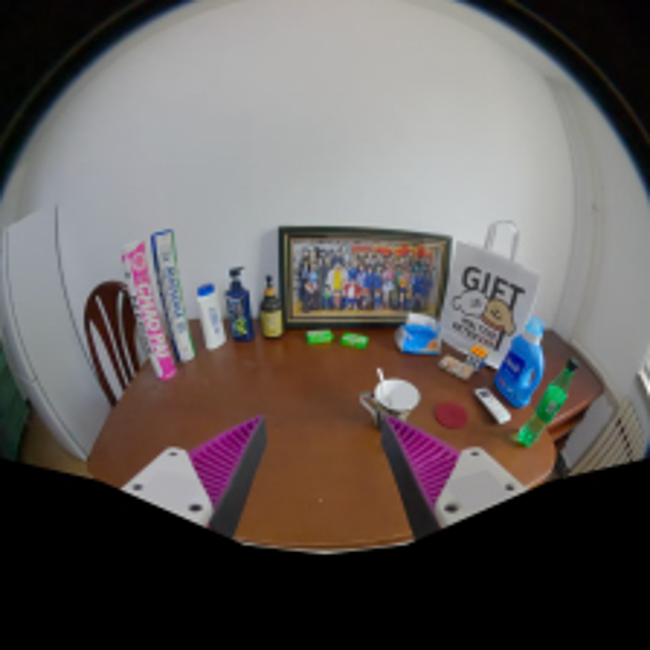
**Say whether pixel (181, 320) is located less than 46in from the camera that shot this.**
yes

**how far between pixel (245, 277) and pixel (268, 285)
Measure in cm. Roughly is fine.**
18cm

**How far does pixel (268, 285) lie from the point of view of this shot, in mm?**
773mm

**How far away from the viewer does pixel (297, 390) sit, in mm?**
634mm

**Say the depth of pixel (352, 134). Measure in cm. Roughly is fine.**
68cm

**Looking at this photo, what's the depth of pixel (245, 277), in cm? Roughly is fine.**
90cm

